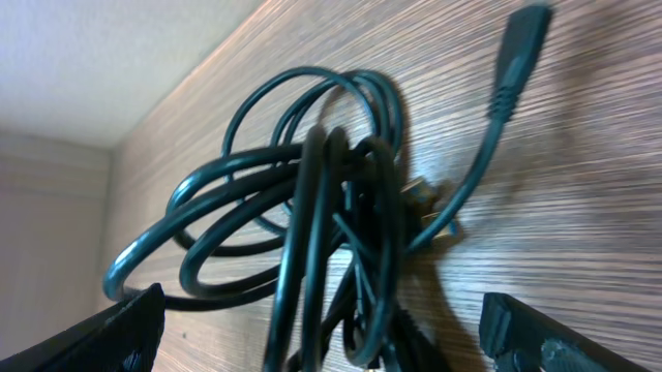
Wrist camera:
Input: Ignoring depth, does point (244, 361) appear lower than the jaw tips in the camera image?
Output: Yes.
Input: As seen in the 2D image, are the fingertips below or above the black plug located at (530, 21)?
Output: Below.
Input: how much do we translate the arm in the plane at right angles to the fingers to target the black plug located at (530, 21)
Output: 0.067 metres to the right, then 0.075 metres up.
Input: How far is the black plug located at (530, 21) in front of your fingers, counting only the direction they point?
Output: 0.051 metres.
